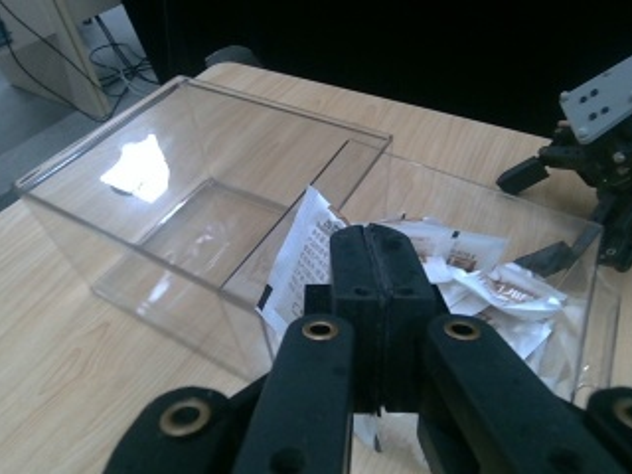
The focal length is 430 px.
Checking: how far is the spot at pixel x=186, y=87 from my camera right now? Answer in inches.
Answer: About 13.7 inches.
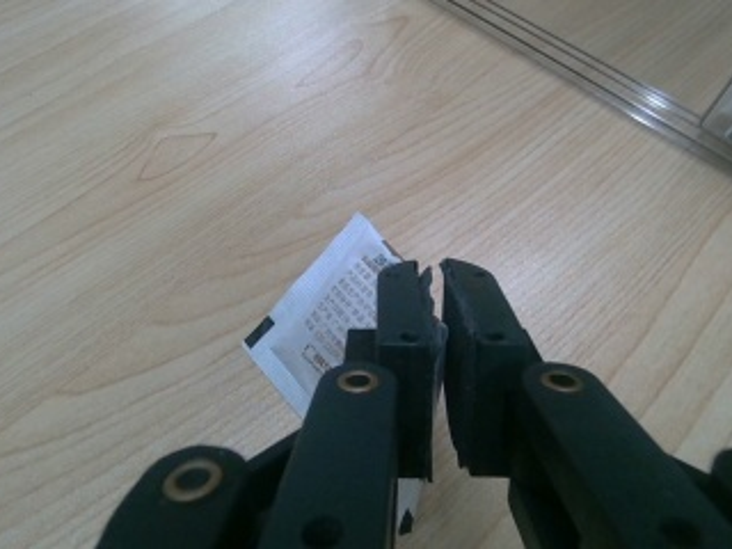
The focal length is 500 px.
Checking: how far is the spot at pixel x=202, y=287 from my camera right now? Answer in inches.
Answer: About 5.9 inches.
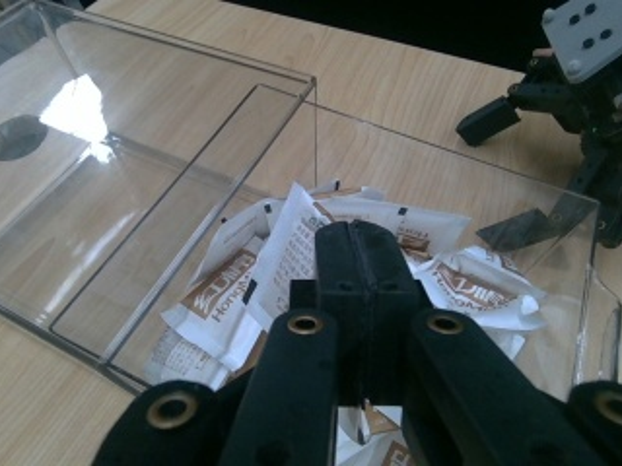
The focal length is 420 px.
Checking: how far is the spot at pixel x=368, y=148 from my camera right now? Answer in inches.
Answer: About 8.1 inches.
